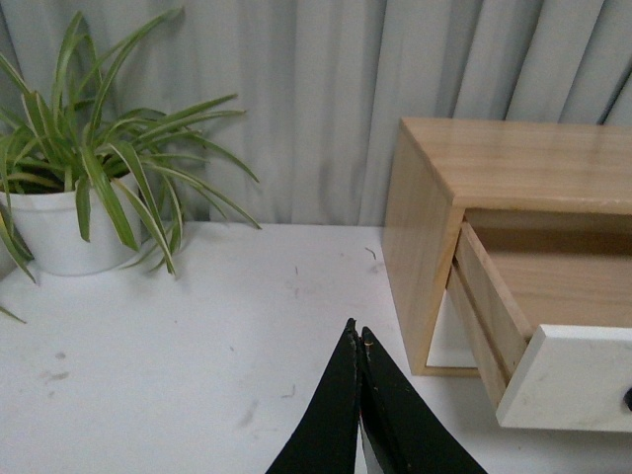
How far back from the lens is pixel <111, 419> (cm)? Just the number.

36.0

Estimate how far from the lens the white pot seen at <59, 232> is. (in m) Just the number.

0.489

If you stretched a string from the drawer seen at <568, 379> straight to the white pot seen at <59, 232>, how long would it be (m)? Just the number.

0.541

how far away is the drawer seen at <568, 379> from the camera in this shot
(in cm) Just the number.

20.8

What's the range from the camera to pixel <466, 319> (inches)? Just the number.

12.0

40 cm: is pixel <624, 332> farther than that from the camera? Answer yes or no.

no

